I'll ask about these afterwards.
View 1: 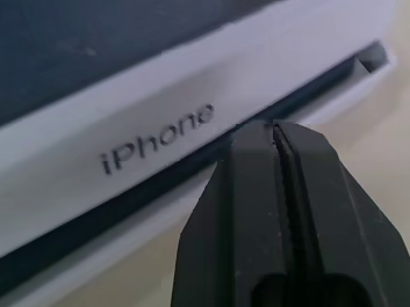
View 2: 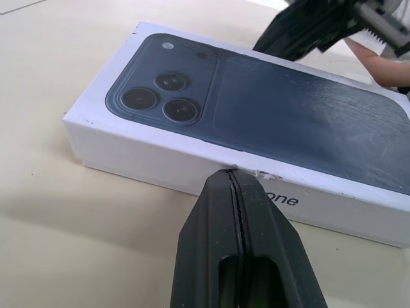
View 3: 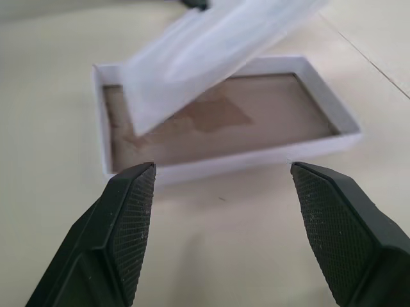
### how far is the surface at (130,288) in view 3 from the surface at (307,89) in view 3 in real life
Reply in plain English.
Straight-line distance, the surface at (307,89) in view 3 to the surface at (130,288) in view 3: 9.9 inches.

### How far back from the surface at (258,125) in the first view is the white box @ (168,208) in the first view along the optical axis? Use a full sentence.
The range offset of the white box @ (168,208) in the first view beyond the surface at (258,125) in the first view is 0.8 inches.

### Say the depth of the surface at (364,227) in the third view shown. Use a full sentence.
The distance from the camera to the surface at (364,227) in the third view shown comes out to 2.4 inches.

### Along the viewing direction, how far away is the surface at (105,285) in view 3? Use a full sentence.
Measured from the camera, the surface at (105,285) in view 3 is 2.4 inches away.

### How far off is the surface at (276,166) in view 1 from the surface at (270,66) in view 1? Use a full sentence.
The direct distance between the surface at (270,66) in view 1 and the surface at (276,166) in view 1 works out to 1.5 inches.

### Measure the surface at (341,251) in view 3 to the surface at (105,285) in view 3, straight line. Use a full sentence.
The real-world distance between the surface at (341,251) in view 3 and the surface at (105,285) in view 3 is approximately 2.4 inches.

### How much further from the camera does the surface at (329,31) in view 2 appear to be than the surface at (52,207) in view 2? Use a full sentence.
The range offset of the surface at (329,31) in view 2 beyond the surface at (52,207) in view 2 is 2.8 inches.

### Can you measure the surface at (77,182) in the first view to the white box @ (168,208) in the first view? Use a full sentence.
In the real scene, the surface at (77,182) in the first view and the white box @ (168,208) in the first view are separated by 0.9 inches, point to point.

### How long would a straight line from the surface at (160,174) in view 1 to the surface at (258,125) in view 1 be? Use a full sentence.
The direct distance between the surface at (160,174) in view 1 and the surface at (258,125) in view 1 works out to 1.2 inches.

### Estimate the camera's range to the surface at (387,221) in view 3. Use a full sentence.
Looking through the camera, the surface at (387,221) in view 3 is about 2.4 inches away.

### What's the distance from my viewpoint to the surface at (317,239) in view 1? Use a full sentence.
The surface at (317,239) in view 1 appears at a camera distance of 2.4 inches.

